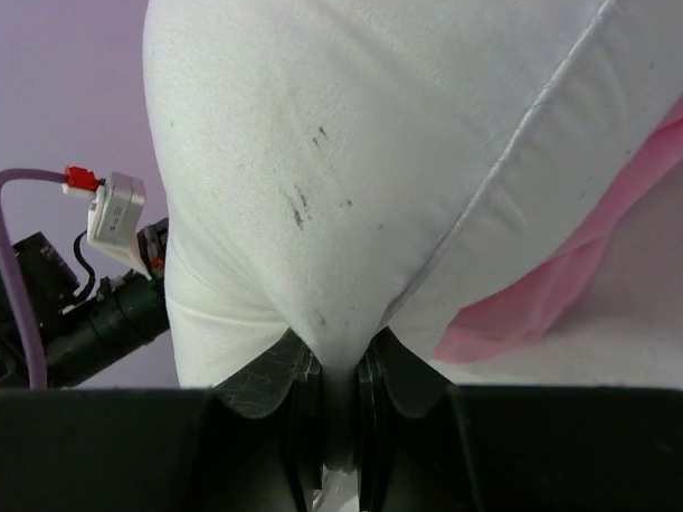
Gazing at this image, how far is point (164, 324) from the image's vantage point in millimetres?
371

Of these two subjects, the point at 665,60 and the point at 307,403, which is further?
the point at 665,60

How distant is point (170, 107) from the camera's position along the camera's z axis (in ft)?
0.44

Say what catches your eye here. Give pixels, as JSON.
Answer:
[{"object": "purple cable", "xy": [21, 292]}]

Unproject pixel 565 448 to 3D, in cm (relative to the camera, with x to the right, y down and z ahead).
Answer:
(1.6, 1.3, 3.0)

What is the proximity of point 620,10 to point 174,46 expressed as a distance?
0.421 ft

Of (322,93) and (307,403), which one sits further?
(322,93)

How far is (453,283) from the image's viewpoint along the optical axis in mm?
137

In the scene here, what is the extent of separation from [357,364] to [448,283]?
0.150ft

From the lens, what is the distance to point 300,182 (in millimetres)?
121

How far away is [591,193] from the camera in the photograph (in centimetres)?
14.1

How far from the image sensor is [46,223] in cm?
58.9

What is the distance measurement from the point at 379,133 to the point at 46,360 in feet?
1.11

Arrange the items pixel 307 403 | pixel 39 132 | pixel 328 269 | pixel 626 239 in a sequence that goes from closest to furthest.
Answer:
1. pixel 307 403
2. pixel 328 269
3. pixel 626 239
4. pixel 39 132

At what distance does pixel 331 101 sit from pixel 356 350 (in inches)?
2.72

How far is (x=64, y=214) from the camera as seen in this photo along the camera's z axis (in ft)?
1.96

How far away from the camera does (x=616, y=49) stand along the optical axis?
12.0 cm

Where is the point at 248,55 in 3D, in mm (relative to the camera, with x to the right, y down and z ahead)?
(-27, -59, 129)
